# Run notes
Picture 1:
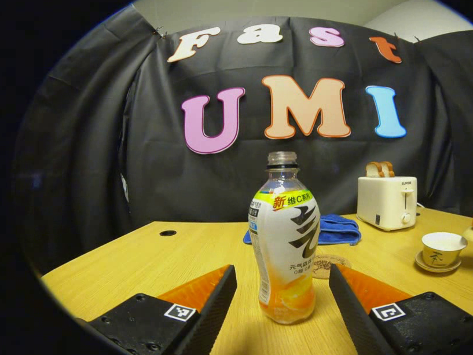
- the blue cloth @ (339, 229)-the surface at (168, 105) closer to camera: the blue cloth @ (339, 229)
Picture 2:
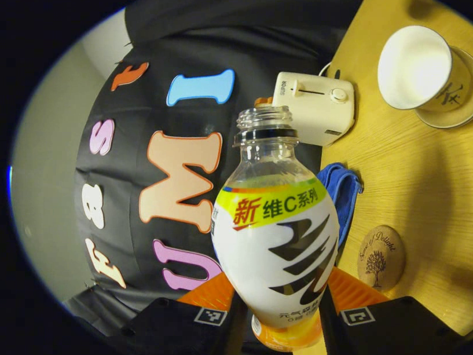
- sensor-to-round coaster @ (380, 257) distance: 14 cm
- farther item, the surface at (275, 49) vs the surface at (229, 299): the surface at (275, 49)
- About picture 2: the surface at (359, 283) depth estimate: 7 cm
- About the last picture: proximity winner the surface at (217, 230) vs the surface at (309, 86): the surface at (217, 230)
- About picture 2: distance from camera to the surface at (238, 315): 7 cm
